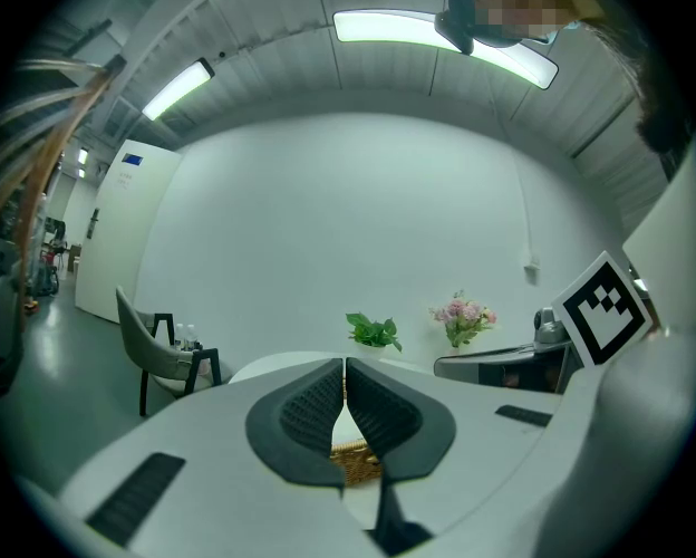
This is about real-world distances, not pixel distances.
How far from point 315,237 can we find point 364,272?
1.006 feet

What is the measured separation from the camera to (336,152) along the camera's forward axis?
0.88 meters

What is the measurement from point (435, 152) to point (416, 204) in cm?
41.7

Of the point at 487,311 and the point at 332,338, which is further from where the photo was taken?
the point at 332,338

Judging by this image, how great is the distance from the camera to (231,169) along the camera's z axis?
1.01 metres

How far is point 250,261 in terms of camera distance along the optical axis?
864mm

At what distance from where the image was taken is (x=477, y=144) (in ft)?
2.52

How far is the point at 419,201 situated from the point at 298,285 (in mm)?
738

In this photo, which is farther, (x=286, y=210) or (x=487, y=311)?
(x=286, y=210)

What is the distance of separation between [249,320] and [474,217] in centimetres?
130.1

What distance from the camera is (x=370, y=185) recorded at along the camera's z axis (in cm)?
82.1

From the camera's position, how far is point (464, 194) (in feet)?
2.45

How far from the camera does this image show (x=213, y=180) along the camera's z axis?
1.03m

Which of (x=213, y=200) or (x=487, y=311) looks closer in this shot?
(x=487, y=311)

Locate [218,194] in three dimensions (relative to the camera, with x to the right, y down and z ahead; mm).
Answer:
(-965, -628, 989)

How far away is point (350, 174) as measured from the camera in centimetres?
84.7

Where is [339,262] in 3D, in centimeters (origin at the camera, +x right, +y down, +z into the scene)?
(-3.9, -7.6, 79.0)

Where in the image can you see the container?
(356, 461)
